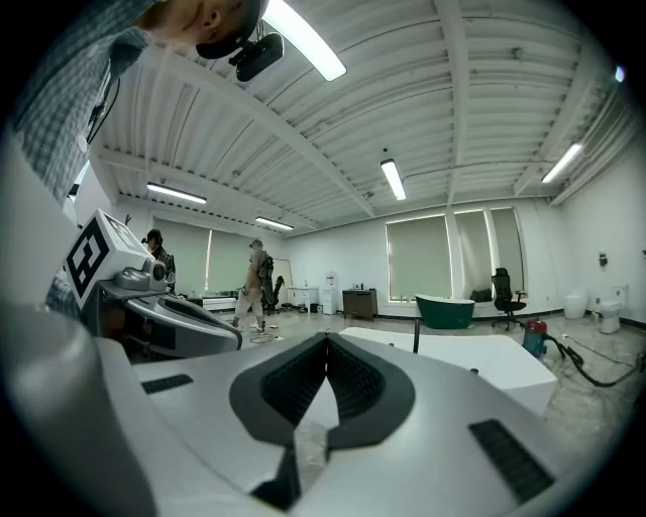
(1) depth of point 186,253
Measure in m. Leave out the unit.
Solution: 3.463
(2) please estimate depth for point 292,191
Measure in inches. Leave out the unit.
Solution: 120.2
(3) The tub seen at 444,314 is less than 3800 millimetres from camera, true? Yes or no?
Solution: yes
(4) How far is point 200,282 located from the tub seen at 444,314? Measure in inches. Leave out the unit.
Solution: 244.8
